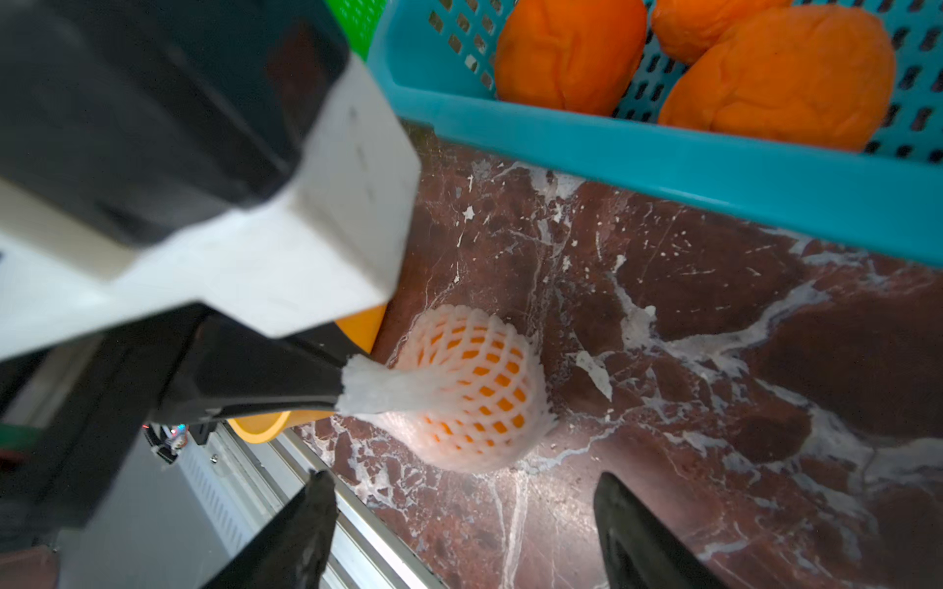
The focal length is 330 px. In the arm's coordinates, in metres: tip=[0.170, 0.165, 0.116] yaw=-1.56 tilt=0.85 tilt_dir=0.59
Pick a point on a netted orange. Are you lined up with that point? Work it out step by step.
Netted orange: pixel (474, 392)
Going straight down, the gripper lands at: (537, 447)
Offset right in the image ~ -0.015 m
Offset up in the image ~ 0.022 m
Image right, in the arm's axes = (cos(yaw), sin(yaw)) = (cos(-1.56), sin(-1.56)) = (0.011, -1.000)
Image up, in the arm's axes = (-sin(yaw), cos(yaw)) = (1.000, 0.011)
Move = offset right * image right + offset up * image up = -0.015 * (0.011, -1.000) + 0.022 * (1.000, 0.011) = (0.022, 0.015) m
Goal = tip + move = (0.170, 0.165) + (0.022, 0.015) = (0.192, 0.180) m
Length of the move = sqrt(0.022**2 + 0.015**2) = 0.027 m
Lined up (within 0.02 m)? 0.027 >= 0.02, so no
